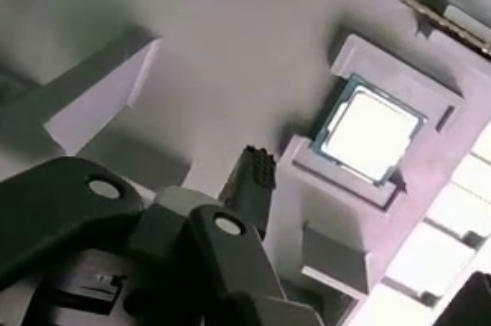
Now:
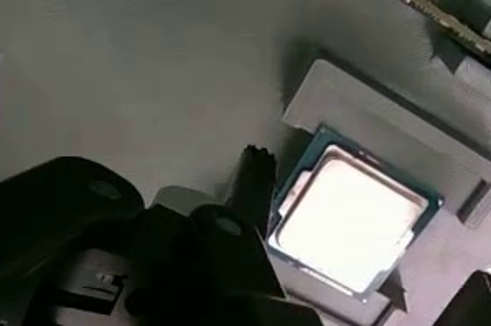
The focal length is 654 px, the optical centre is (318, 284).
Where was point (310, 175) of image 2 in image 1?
[346, 104]
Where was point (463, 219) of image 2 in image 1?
[440, 131]
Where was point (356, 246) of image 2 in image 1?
[375, 149]
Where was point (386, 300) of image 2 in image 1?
[394, 186]
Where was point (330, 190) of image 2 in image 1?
[359, 113]
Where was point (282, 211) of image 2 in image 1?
[330, 128]
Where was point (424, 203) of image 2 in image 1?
[415, 120]
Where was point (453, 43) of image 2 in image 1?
[427, 22]
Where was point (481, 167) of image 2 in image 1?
[449, 97]
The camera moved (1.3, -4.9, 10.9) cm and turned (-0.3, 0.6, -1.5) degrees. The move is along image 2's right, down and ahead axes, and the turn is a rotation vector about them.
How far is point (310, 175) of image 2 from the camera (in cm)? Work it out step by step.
In image 1: (346, 104)
Lens distortion: small
Without the rotation = (346, 104) rotated by (0.3, -0.6, 1.5) degrees = (344, 101)
Shift in y = 101 − 175 = -74 px
Pixels from centre = 101 − 284 = -183 px
Depth = (focal length × move down − pixels from centre × move ahead) / shift = (654 × (-4.9) − (-183) × 10.9) / (-74) = (-3204.6 − (-1994.7)) / (-74) = -1209.9 / (-74) = 16.4 cm
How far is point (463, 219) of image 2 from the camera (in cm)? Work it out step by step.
In image 1: (440, 131)
Lens distortion: small
Without the rotation = (440, 131) rotated by (0.3, -0.6, 1.5) degrees = (437, 131)
Shift in y = 131 − 219 = -88 px
Pixels from centre = 131 − 284 = -153 px
Depth = (focal length × move down − pixels from centre × move ahead) / shift = (654 × (-4.9) − (-153) × 10.9) / (-88) = (-3204.6 − (-1667.7)) / (-88) = -1536.9 / (-88) = 17.5 cm
